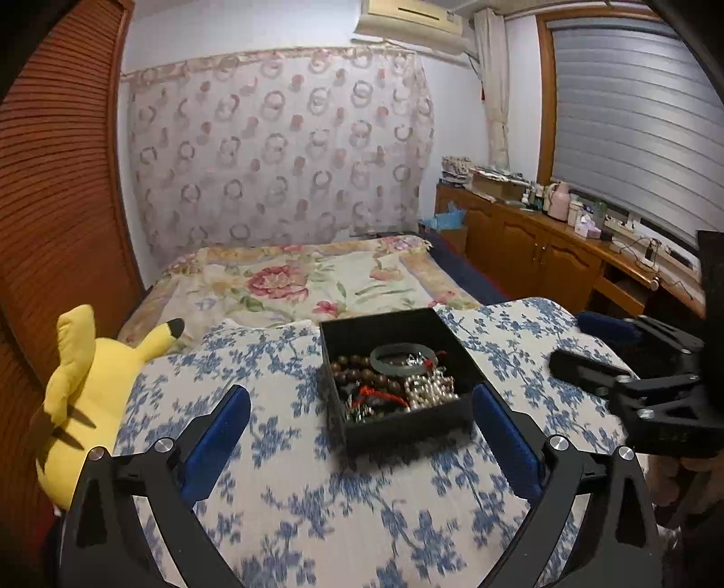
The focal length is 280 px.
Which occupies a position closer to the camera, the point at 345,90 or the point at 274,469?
the point at 274,469

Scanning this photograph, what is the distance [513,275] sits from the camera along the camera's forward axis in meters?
1.52

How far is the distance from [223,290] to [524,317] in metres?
1.00

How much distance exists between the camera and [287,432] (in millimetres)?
234

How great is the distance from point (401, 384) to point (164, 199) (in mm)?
2125

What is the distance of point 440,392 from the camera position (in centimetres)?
24.7

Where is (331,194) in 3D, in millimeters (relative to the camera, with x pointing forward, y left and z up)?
(1940, 230, 844)

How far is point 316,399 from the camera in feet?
0.88

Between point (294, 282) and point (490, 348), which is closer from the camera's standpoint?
point (490, 348)

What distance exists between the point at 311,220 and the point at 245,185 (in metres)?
0.57

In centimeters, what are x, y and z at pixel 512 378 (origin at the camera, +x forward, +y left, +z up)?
(29.0, -17.8, -8.4)

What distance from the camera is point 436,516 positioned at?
0.17 m

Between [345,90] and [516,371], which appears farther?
[345,90]

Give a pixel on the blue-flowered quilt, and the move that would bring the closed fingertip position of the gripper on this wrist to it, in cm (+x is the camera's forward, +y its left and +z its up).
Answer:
[317, 511], offset (4.1, 3.4, -12.2)

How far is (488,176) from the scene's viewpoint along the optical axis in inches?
60.26

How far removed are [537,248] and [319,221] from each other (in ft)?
4.99

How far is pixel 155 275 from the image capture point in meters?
1.77

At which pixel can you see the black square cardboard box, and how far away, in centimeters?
(410, 425), 20.4 centimeters

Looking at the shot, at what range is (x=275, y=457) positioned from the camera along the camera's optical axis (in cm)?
21.0
